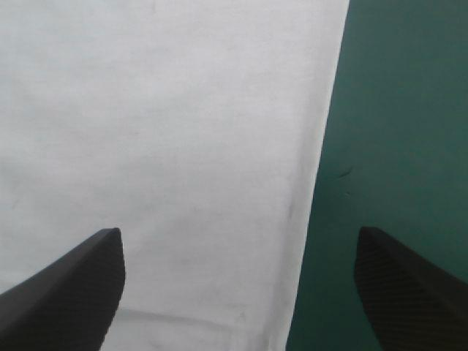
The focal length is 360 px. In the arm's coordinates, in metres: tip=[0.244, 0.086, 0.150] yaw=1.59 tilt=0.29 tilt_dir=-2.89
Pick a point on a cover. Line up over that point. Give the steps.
Cover: pixel (175, 161)
Going straight down, the gripper lands at: (244, 208)
Error right in the image ≈ -0.038 m
Error up in the image ≈ 0.024 m
Image right, in the arm's axes = (cos(yaw), sin(yaw)) = (cos(1.59), sin(1.59)) = (-0.019, 1.000)
Image up, in the arm's axes = (-sin(yaw), cos(yaw)) = (-1.000, -0.019)
Move = error right × image right + error up × image up = -0.038 × (-0.019, 1.000) + 0.024 × (-1.000, -0.019) = (-0.023, -0.038) m
Target = tip + move = (0.244, 0.086) + (-0.023, -0.038) = (0.221, 0.048) m
Distance to move = √((-0.023)² + (-0.038)²) = 0.044 m
Lined up before moving (within 0.02 m)? 0.044 ≥ 0.02, so no
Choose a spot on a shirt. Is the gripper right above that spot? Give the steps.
Shirt: pixel (161, 146)
Going straight down, the gripper lands at: (244, 208)
Error right in the image ≈ -0.044 m
Error up in the image ≈ 0.032 m
Image right, in the arm's axes = (cos(yaw), sin(yaw)) = (cos(1.59), sin(1.59)) = (-0.019, 1.000)
Image up, in the arm's axes = (-sin(yaw), cos(yaw)) = (-1.000, -0.019)
Move = error right × image right + error up × image up = -0.044 × (-0.019, 1.000) + 0.032 × (-1.000, -0.019) = (-0.031, -0.045) m
Target = tip + move = (0.244, 0.086) + (-0.031, -0.045) = (0.213, 0.041) m
Distance to move = √((-0.031)² + (-0.045)²) = 0.055 m
Lined up (within 0.02 m)? 0.055 ≥ 0.02, so no
